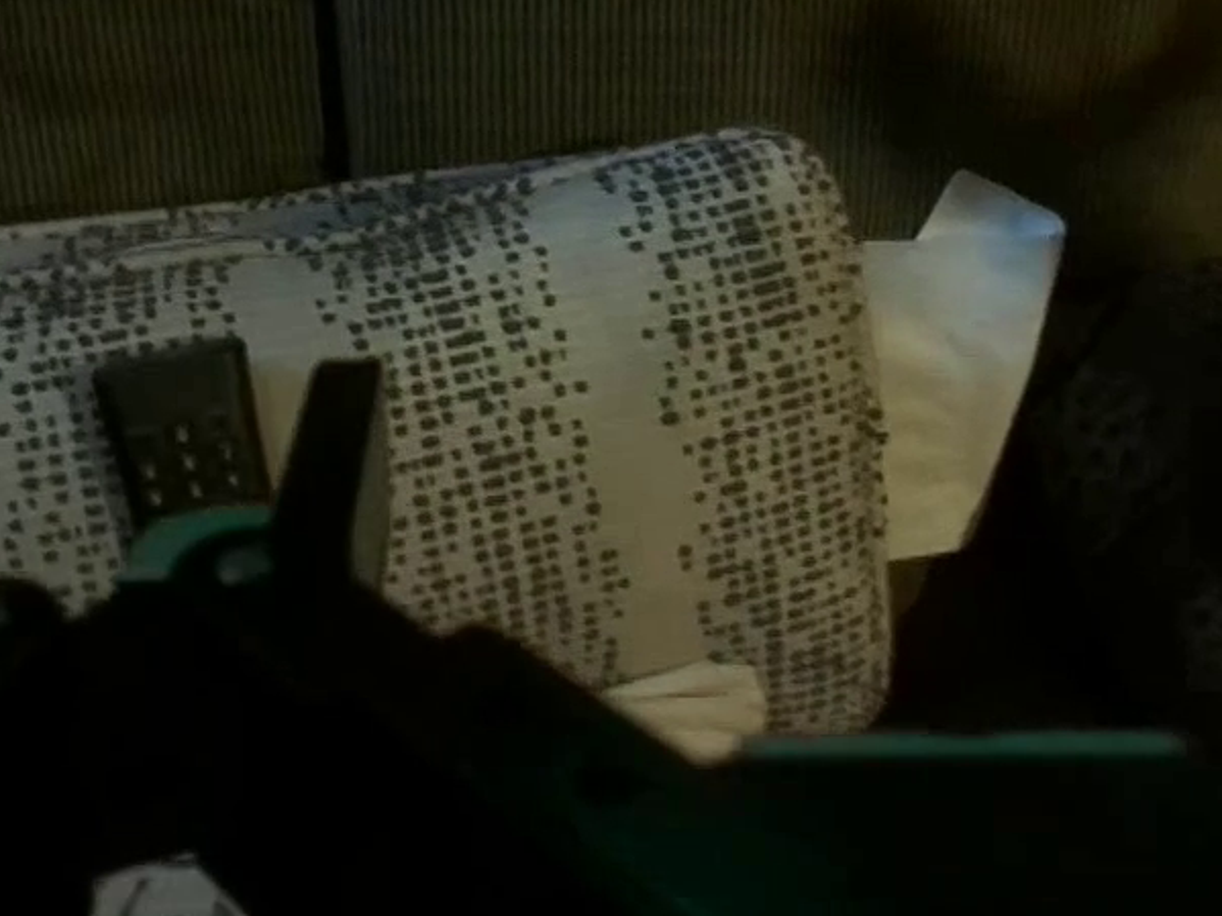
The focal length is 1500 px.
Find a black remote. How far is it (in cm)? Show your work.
Location: (172, 394)
Opposite edges: (113, 451), (256, 416)
Apparent size = √((256 − 113)² + (451 − 416)²) = 147 px
True size ≈ 4.8 cm
Distance = focal length × true size / apparent size = 1500 × 4.8 / 147 = 49.0 cm
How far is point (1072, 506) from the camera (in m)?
0.702
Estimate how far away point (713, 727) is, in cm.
54.6
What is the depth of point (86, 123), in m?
0.666
